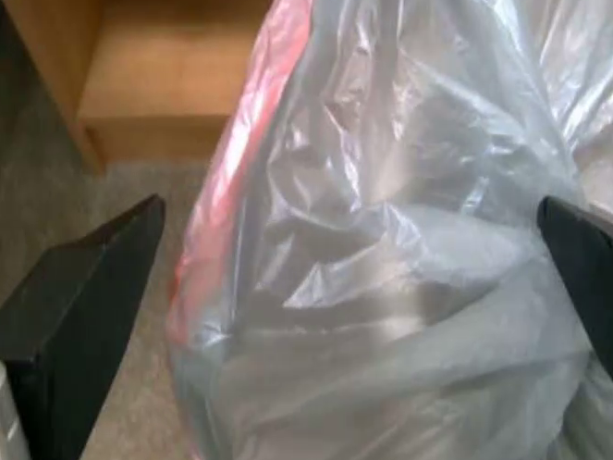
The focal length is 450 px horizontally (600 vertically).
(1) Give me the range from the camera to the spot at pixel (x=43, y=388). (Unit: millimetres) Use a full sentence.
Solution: From where the picture was taken, the spot at pixel (x=43, y=388) is about 71 millimetres away.
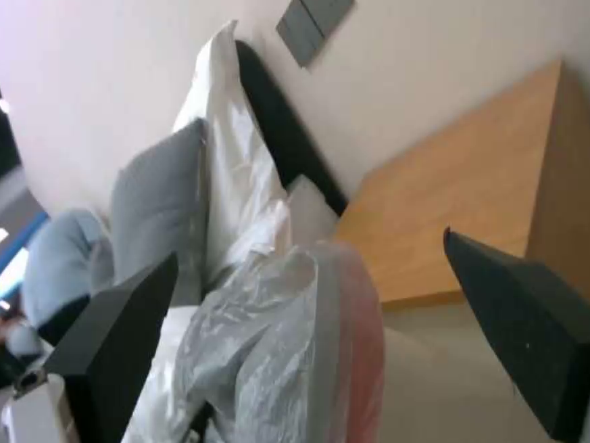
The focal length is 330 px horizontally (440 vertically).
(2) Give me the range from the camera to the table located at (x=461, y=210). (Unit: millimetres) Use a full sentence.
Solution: From where the picture was taken, the table located at (x=461, y=210) is about 408 millimetres away.
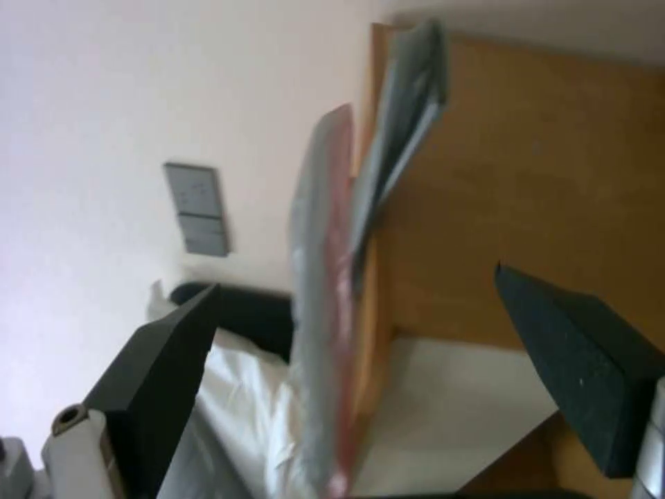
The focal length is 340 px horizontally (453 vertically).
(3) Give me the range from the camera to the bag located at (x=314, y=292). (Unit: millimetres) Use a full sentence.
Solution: From where the picture was taken, the bag located at (x=314, y=292) is about 265 millimetres away.
